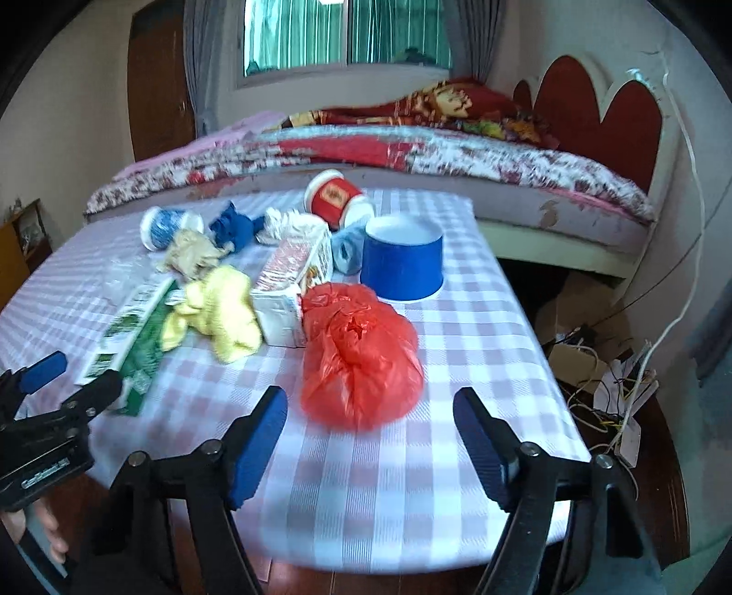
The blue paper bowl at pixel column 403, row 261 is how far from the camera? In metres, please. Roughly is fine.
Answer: 0.22 metres
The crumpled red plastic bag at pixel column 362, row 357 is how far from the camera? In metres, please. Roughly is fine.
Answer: 0.14 metres
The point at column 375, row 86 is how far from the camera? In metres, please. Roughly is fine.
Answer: 1.43 metres
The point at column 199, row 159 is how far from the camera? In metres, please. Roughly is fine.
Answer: 0.55 metres
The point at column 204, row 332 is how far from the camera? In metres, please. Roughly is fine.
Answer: 0.20 metres
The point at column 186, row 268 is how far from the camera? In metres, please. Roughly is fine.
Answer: 0.26 metres
